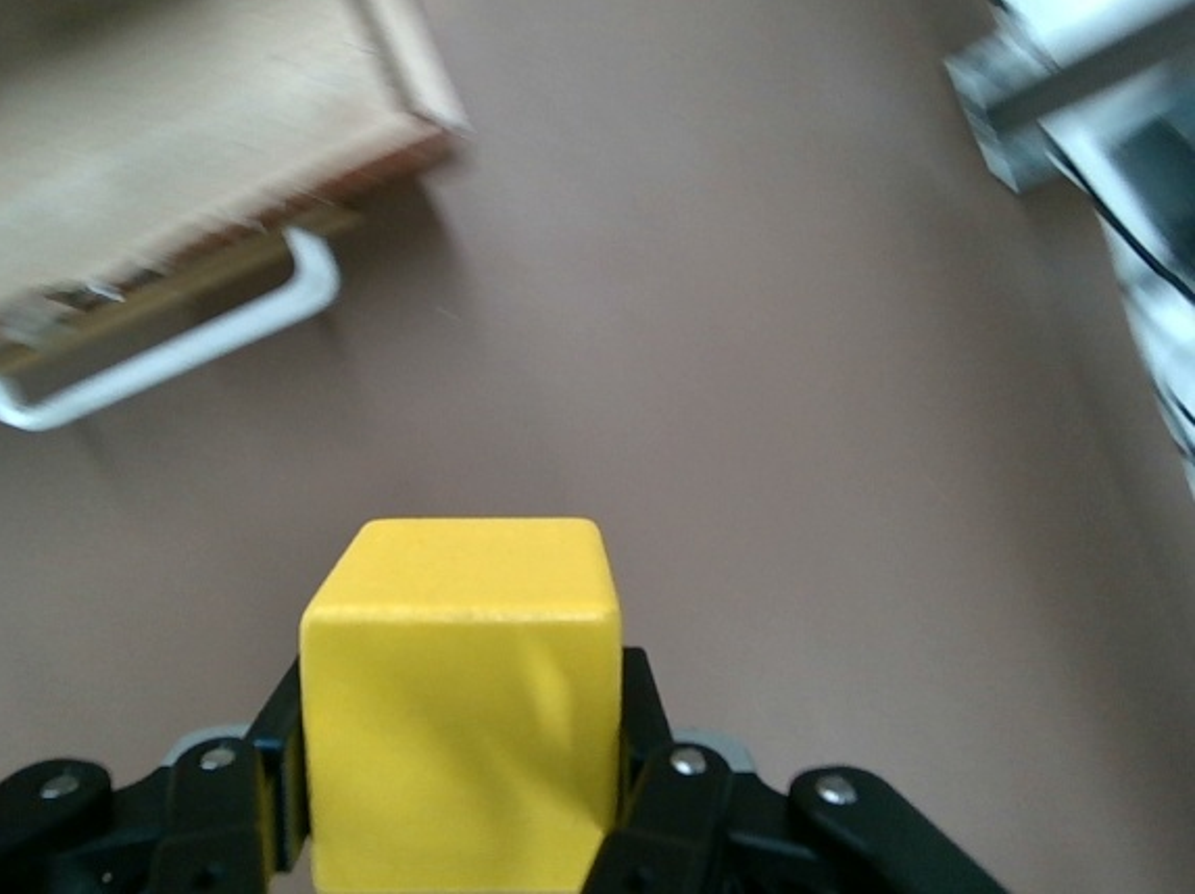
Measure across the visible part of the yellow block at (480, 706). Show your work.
True span: about 5.0 cm
Edge pixels: (305, 706), (618, 706)
Apparent span = 618 - 305 = 313 px
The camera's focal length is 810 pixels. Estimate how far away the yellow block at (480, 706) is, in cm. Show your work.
Depth = focal length * true span / apparent span = 810 * 5.0 / 313 = 12.9 cm
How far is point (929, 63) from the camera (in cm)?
51.8
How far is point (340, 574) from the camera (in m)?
0.14
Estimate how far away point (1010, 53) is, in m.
0.49
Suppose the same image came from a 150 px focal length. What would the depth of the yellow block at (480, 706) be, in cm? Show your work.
Depth = focal length * true span / apparent span = 150 * 5.0 / 313 = 2.4 cm
